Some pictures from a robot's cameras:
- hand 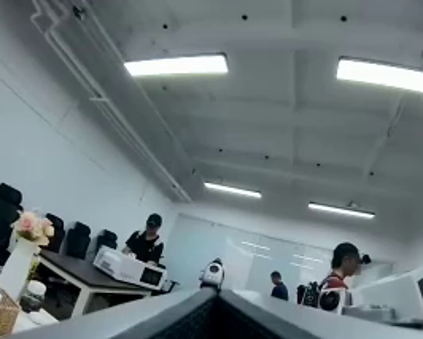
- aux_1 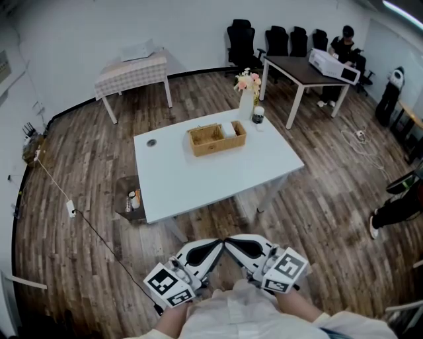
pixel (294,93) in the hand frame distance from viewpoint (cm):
316
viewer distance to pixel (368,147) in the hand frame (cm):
361
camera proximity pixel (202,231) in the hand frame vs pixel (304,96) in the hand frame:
pixel (304,96) in the hand frame
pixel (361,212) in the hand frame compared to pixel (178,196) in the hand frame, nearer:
pixel (361,212) in the hand frame
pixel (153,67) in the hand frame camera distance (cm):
233
